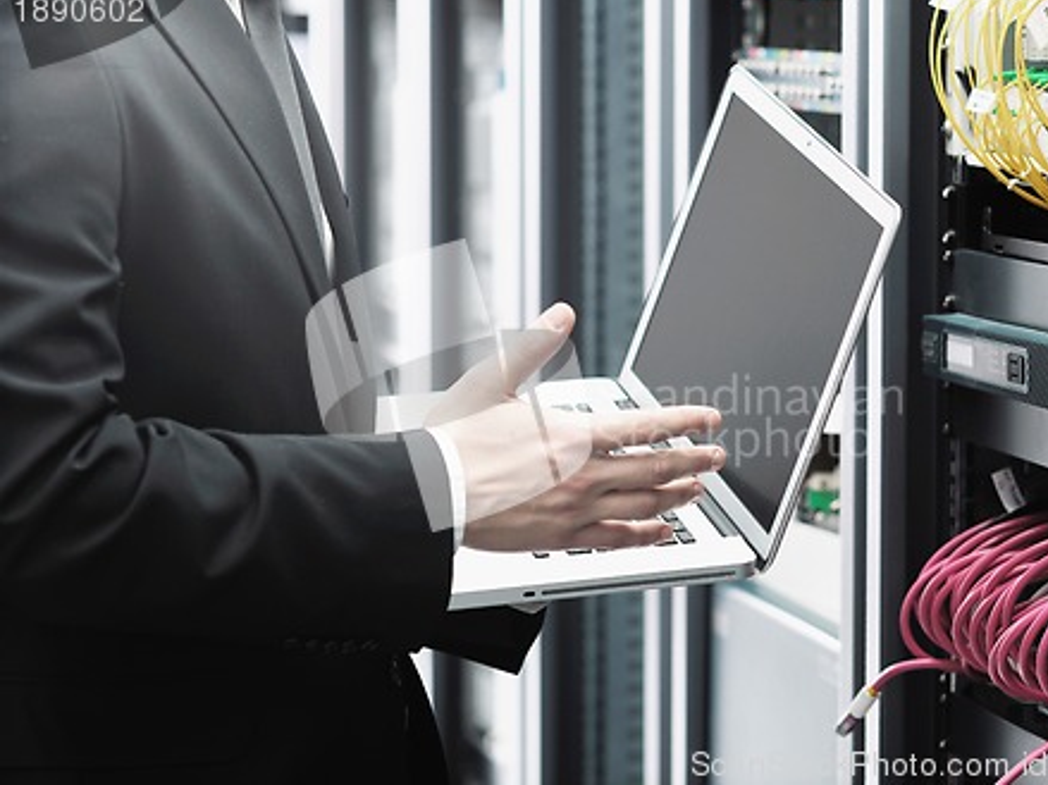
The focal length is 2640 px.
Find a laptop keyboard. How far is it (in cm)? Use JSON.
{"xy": [662, 516], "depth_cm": 190.9}
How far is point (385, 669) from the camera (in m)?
1.83
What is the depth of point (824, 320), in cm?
187.6
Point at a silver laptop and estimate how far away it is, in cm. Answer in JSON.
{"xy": [731, 351], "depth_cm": 201.7}
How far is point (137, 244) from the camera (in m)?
1.61
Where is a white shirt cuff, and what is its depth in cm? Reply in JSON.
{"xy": [452, 480], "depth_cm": 161.5}
